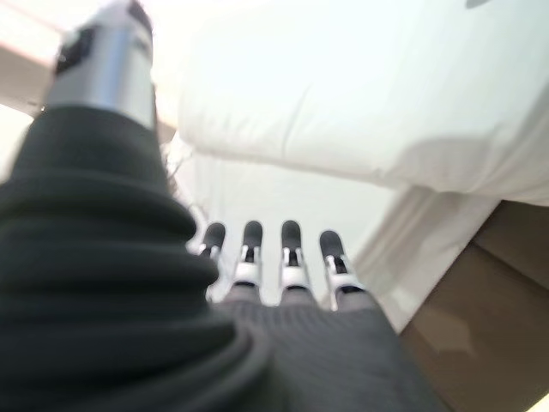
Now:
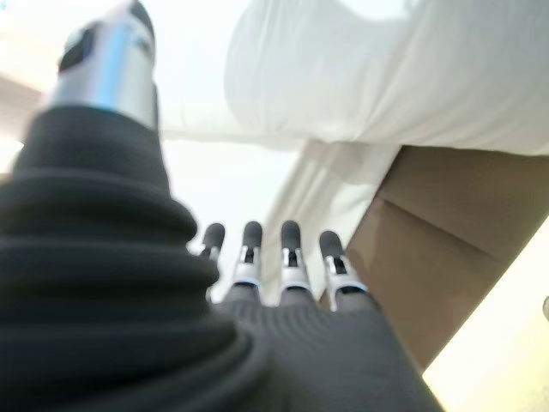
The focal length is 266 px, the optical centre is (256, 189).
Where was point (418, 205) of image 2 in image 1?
[518, 260]
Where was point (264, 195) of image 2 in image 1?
[356, 228]
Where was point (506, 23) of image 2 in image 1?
out of view
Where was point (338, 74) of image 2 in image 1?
[460, 133]
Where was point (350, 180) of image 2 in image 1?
[445, 225]
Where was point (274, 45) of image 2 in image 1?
[391, 100]
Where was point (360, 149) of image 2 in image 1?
[458, 198]
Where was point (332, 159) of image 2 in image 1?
[431, 203]
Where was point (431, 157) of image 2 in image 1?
[537, 213]
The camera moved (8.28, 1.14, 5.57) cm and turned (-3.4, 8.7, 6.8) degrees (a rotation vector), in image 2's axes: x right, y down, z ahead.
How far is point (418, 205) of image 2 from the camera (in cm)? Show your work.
In image 1: (518, 260)
Lens distortion: too large to triangulate
Depth: about 38.0 cm
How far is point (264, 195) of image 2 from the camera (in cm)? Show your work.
In image 1: (356, 228)
Lens distortion: small
Corrected for the turn = (356, 228) rotated by (3.4, -8.7, -6.8) degrees = (314, 201)
Parallax in x = 314 - 264 = 50 px
Pixels from centre = 314 - 256 = 58 px
Depth = (focal length * move right - pixels from centre * move ahead) / parallax = (266 * 8.28 - 58 * 5.57) / 50 = (2202.48 - 323.06) / 50 = 1879.42 / 50 = 37.6 cm
